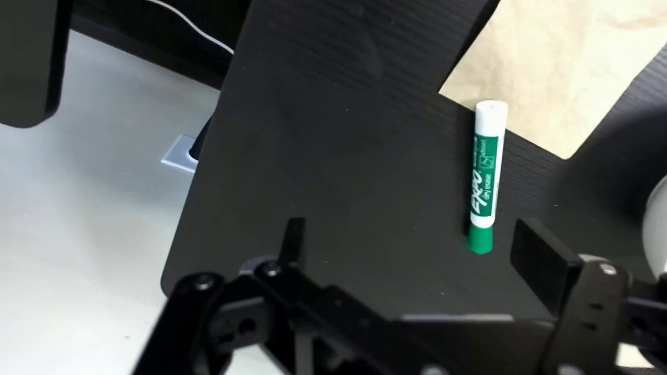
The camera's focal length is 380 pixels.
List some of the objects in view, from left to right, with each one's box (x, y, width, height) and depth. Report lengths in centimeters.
1. brown paper: [440, 0, 227, 159], 23.5 cm
2. green dry erase marker: [469, 101, 39, 153], 23.4 cm

